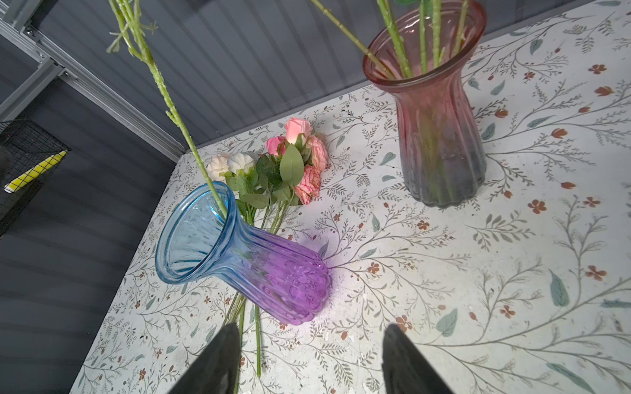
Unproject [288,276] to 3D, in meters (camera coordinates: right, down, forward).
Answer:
(-0.033, 0.090, 0.303)

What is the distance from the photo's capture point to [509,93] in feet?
1.286

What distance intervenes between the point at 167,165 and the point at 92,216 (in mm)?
274

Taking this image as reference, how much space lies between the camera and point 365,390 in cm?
30.0

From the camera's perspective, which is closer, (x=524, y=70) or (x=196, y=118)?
(x=524, y=70)

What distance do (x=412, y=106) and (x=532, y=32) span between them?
1.229ft

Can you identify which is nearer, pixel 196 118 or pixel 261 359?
pixel 261 359

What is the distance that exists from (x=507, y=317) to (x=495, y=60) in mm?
388

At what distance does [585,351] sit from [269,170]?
0.447m

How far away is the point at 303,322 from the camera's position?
0.374 m

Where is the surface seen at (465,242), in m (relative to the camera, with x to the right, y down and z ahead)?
(0.191, 0.055, 0.324)

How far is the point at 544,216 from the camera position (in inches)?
11.75

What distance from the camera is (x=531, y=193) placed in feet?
1.035

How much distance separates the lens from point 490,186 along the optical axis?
342mm

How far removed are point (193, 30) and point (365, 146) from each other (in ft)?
1.515

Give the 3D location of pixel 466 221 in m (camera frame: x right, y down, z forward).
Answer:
(0.198, 0.030, 0.335)

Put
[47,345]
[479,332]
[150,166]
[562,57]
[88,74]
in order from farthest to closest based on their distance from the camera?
[150,166], [88,74], [47,345], [562,57], [479,332]

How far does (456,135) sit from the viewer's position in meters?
0.266

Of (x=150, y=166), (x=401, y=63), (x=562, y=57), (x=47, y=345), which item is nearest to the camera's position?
(x=401, y=63)

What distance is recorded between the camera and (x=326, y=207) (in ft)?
1.511

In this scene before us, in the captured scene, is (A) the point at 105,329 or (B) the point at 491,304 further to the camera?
(A) the point at 105,329

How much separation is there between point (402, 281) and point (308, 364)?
16.7 centimetres

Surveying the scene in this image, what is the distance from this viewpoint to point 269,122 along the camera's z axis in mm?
716
